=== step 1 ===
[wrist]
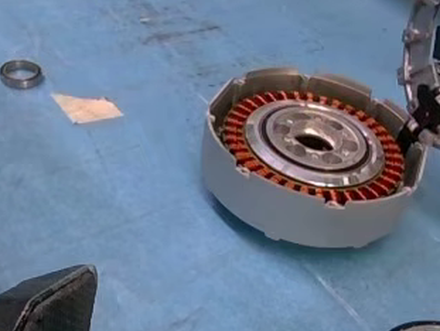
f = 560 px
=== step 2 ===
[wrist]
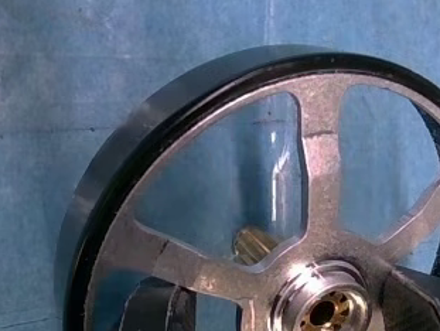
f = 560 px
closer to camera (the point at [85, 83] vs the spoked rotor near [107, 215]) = the spoked rotor near [107, 215]
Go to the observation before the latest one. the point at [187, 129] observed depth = 11 inches
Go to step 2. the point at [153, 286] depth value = 3 inches
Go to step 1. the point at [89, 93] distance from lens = 11 inches
